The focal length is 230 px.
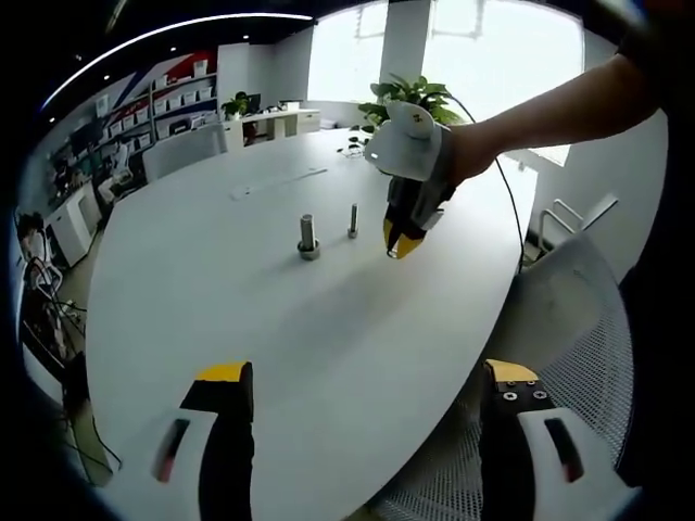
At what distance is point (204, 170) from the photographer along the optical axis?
26.40 inches

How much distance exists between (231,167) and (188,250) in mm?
490

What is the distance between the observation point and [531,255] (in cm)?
126.7

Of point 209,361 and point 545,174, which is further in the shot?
point 545,174

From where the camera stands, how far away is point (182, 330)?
0.22m

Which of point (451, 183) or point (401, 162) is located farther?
point (451, 183)

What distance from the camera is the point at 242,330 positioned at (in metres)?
0.24

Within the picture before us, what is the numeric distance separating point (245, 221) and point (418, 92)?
783 millimetres

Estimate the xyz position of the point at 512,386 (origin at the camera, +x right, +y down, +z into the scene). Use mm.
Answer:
(66, 53, 73)

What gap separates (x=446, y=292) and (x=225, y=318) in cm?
29.9

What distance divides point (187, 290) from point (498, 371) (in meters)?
0.37

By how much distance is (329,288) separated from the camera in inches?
11.80

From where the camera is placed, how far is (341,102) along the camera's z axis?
8.895 ft

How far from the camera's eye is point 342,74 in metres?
2.43

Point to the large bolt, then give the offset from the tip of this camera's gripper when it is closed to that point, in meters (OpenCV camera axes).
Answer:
(308, 234), offset (-0.075, -0.102, 0.201)

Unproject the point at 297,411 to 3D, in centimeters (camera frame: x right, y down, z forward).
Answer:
(-5.9, 13.7, 17.8)

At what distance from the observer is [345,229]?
0.41 meters

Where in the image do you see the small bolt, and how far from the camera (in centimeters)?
(354, 221), 37.4 centimeters

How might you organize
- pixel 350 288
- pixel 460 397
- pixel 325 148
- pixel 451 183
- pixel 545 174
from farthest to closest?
pixel 545 174, pixel 325 148, pixel 350 288, pixel 451 183, pixel 460 397
